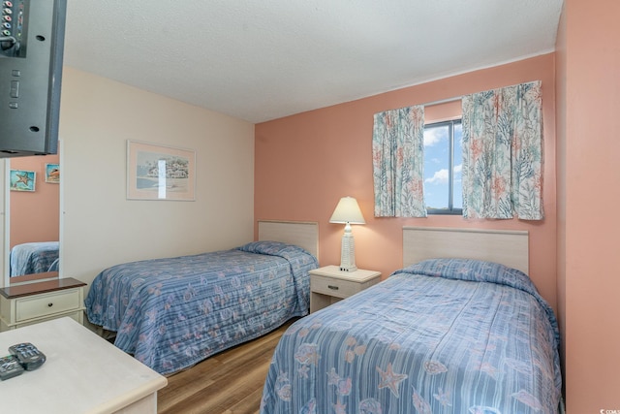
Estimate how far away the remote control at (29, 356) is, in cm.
94.5
